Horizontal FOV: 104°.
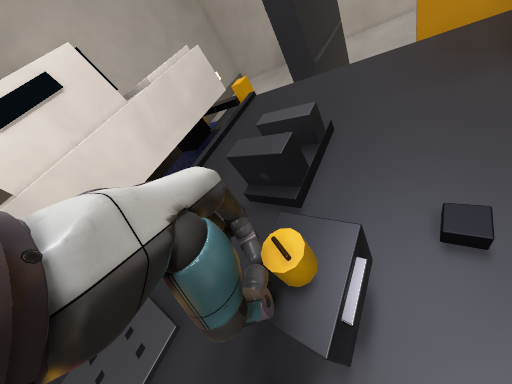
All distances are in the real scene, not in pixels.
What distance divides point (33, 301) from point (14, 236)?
17mm

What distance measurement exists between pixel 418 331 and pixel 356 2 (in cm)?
380.4

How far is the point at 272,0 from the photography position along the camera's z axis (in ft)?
4.725

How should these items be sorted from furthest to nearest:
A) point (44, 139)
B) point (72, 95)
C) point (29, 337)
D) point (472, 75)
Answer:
point (72, 95) > point (44, 139) > point (472, 75) > point (29, 337)

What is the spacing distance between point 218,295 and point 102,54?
144.54 inches

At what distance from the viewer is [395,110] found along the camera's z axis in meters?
0.399

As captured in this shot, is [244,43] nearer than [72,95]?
No

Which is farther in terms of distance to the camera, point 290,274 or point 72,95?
point 72,95

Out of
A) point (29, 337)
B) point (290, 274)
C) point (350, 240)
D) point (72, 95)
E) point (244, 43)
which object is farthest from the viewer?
point (244, 43)

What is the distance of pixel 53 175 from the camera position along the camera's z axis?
4.015ft

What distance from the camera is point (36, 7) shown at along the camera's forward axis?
2146 mm

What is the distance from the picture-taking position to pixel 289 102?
0.662 metres

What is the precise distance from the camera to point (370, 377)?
0.194 meters

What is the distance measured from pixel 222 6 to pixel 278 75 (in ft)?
4.879

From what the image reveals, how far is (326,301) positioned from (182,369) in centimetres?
26.2

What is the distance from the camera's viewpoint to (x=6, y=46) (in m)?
2.016

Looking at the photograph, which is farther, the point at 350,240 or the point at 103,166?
the point at 103,166

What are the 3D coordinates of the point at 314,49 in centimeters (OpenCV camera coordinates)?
(49.0, -119.2, 166.8)

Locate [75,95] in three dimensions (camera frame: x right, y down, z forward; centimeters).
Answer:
(-117.6, -62.9, 129.9)

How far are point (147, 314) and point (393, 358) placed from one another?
389 mm

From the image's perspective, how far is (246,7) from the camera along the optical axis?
128.64 inches

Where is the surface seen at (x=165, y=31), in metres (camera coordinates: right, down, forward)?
(-1.432, -2.539, 3.154)

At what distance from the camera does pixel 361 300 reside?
0.176 metres
